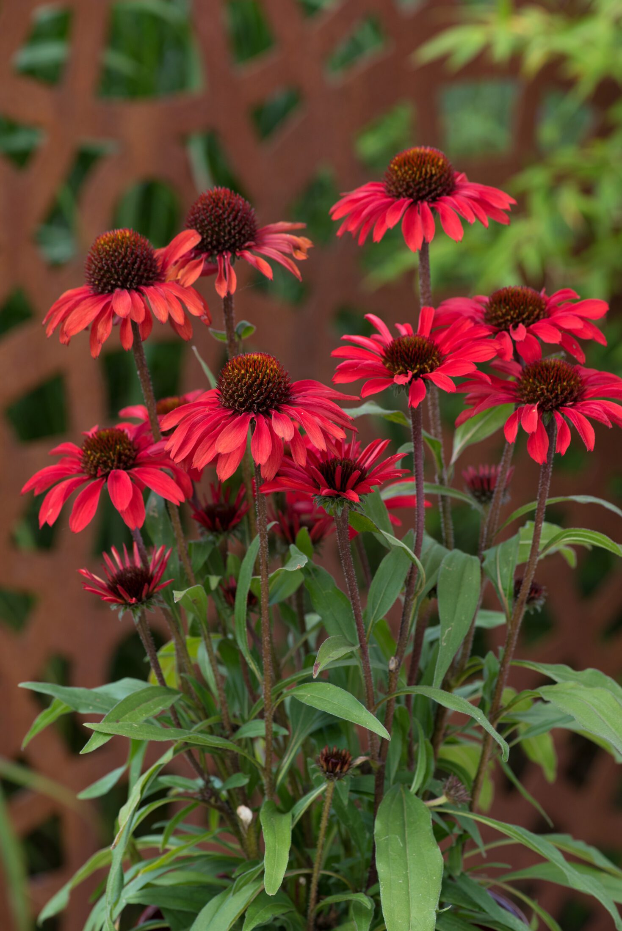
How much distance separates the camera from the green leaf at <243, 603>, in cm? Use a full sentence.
The green leaf at <243, 603> sits 59.5 cm from the camera.
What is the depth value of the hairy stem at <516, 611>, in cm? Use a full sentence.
Relative to the camera, the hairy stem at <516, 611> sits at a depth of 60.4 cm.
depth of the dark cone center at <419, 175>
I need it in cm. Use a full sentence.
In camera coordinates, the dark cone center at <419, 175> has a depth of 62.6 cm.
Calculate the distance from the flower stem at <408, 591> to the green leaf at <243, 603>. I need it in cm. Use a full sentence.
The 3D distance between the flower stem at <408, 591> and the green leaf at <243, 603> comes to 7.4 cm.
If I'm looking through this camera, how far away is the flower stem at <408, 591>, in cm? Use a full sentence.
Along the camera's viewing axis, the flower stem at <408, 591> is 59.4 cm out.
